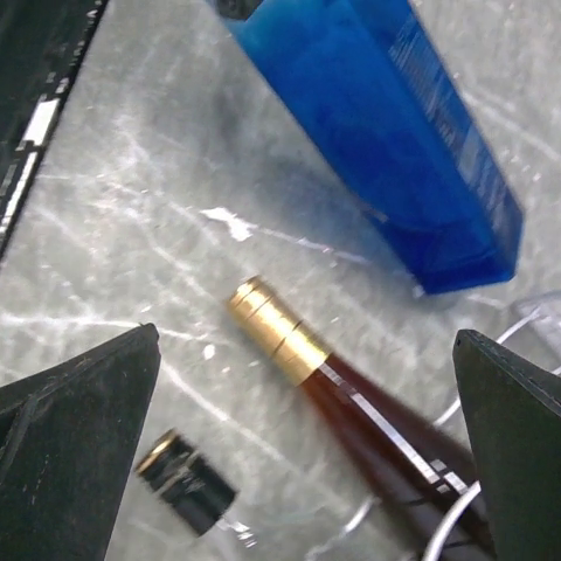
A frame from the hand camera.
- If someone slid the gold cap at x=270, y=321 over to the racked blue bottle at x=343, y=53, would it travel up or down in the frame?
= up
- What's the sideways direction that gets the gripper clear of the gold cap at x=270, y=321?
= right
- Is the racked blue bottle at x=343, y=53 located left or right of the gripper in the camera view?
= right
